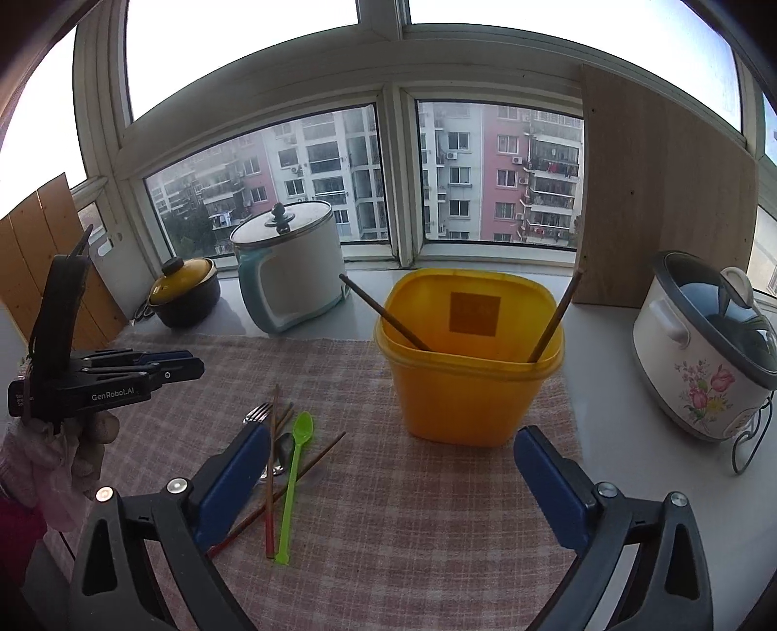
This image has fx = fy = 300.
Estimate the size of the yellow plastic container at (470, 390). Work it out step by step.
True size ≈ 16.7 cm
Edges: (461, 444), (474, 270)
Apparent size = √((474 − 461)² + (444 − 270)²) = 174 px
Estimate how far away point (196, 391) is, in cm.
36.9
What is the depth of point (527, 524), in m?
0.21
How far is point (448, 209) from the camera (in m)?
0.53
